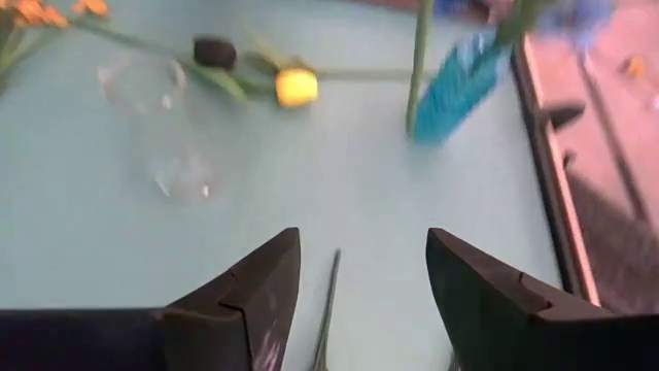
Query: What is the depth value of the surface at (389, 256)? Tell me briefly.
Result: Roughly 13.0 inches from the viewpoint.
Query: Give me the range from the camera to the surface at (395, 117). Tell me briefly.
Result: Estimated at 15.6 inches.
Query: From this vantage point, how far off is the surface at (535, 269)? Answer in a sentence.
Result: Its depth is about 13.8 inches.
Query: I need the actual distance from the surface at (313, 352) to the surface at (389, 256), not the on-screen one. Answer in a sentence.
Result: It comes to 4.4 inches.
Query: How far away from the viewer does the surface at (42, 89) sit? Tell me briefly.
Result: Depth: 13.0 inches.
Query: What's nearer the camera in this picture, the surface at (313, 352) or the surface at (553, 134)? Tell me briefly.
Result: Going with the surface at (313, 352).
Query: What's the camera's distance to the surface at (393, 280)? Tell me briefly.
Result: Close to 12.6 inches.
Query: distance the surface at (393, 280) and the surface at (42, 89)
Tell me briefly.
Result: Straight line: 15.6 inches.
